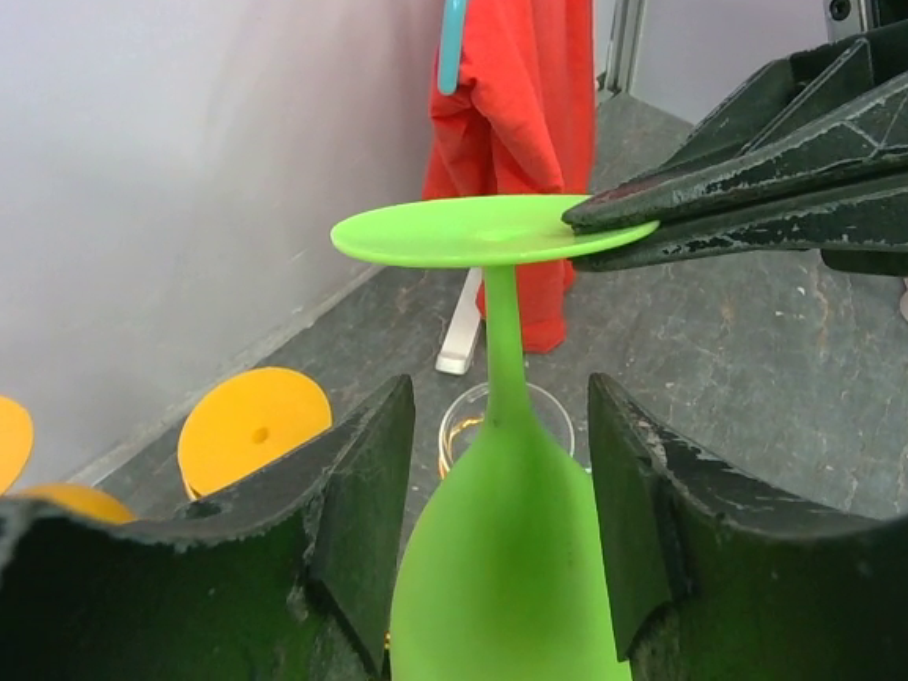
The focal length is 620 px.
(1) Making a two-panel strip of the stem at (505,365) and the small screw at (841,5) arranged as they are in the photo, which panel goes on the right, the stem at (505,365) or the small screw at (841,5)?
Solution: the small screw
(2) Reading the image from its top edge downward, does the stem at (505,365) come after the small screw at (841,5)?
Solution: yes
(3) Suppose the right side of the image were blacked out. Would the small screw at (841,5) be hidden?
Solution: yes
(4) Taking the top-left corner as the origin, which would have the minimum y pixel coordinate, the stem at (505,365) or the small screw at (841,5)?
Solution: the small screw
